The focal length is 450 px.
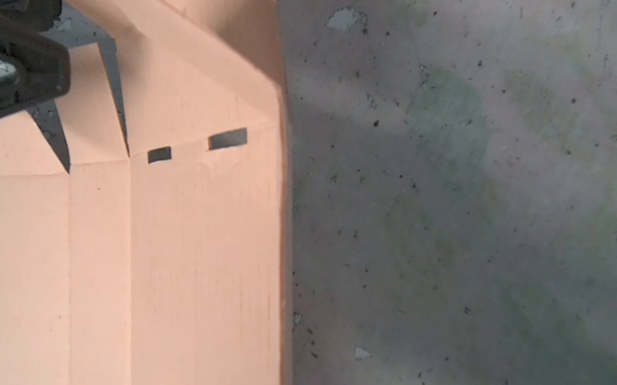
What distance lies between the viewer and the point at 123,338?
180 millimetres

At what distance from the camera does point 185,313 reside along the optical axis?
145 mm

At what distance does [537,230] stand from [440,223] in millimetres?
36

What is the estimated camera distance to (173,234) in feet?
0.509

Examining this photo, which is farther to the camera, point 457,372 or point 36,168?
point 36,168

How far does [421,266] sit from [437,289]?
0.034 ft

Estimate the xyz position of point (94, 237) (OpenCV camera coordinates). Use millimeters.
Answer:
(-95, 19, 192)

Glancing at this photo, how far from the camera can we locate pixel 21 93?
5.38 inches

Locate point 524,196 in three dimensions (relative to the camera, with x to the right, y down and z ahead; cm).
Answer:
(8.5, 0.2, 18.6)

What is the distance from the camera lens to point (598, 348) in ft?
0.571

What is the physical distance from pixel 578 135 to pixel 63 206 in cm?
22.0

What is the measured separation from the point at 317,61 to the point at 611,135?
0.120m

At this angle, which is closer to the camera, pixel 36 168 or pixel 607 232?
pixel 607 232

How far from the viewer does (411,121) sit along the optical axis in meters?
0.198

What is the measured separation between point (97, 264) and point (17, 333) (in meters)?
0.059

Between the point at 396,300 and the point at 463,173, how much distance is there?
0.056m

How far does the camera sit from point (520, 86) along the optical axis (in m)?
0.193

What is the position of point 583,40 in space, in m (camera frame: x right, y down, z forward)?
(0.109, -0.056, 0.192)

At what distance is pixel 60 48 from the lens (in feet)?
0.449

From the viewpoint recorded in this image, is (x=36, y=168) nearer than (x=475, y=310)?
No

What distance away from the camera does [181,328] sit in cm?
14.7
